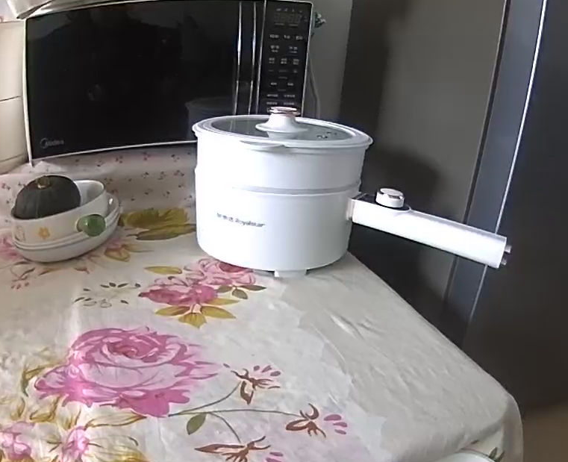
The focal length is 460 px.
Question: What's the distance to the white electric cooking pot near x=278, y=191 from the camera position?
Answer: ~0.538 meters

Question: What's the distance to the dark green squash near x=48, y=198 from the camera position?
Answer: ~0.591 meters

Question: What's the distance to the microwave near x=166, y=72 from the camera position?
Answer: ~0.678 meters

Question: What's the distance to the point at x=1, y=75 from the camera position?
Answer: ~0.682 meters

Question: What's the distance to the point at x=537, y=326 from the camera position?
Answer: ~0.636 meters

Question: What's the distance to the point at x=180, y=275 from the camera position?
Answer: ~0.582 meters

